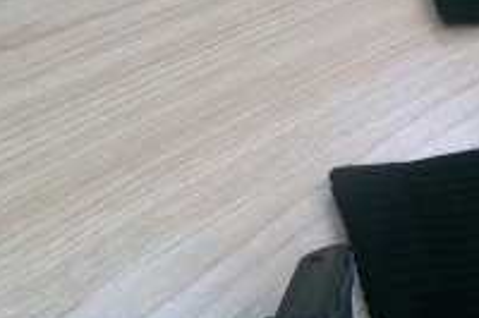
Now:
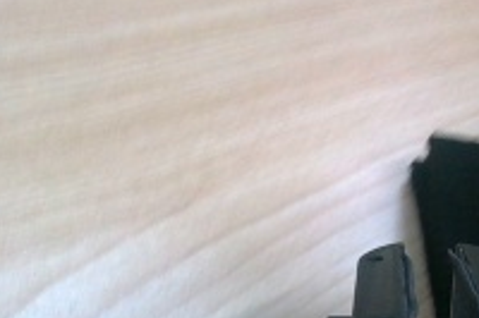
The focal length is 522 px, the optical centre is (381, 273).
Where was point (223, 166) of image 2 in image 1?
[118, 243]
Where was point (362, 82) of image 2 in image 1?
[274, 106]
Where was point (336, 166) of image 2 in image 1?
[250, 216]
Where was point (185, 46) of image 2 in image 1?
[66, 107]
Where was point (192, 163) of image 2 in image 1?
[83, 247]
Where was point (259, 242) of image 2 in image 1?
out of view
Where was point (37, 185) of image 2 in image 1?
out of view
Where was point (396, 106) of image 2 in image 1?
[316, 127]
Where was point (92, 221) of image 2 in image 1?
out of view
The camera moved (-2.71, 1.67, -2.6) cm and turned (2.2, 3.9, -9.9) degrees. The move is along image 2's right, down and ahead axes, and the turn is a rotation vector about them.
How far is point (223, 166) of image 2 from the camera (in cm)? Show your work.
Same point in image 1: (118, 243)
Lens distortion: small
Without the rotation = (118, 243) rotated by (-2.2, -3.9, 9.9) degrees = (81, 213)
Disparity in x = 81 - 223 = -142 px
Pixels from centre = 81 - 381 = -300 px
Depth = (focal length * move right - pixels from centre * move ahead) / disparity = (522 * (-2.71) - (-300) * (-2.6)) / (-142) = (-1414.62 - 780) / (-142) = -2194.62 / (-142) = 15.5 cm
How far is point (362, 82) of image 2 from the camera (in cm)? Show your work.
Same point in image 1: (274, 106)
Lens distortion: small
Without the rotation = (274, 106) rotated by (-2.2, -3.9, 9.9) degrees = (267, 107)
Disparity in x = 267 - 362 = -95 px
Pixels from centre = 267 - 381 = -114 px
Depth = (focal length * move right - pixels from centre * move ahead) / disparity = (522 * (-2.71) - (-114) * (-2.6)) / (-95) = (-1414.62 - 296.4) / (-95) = -1711.02 / (-95) = 18.0 cm
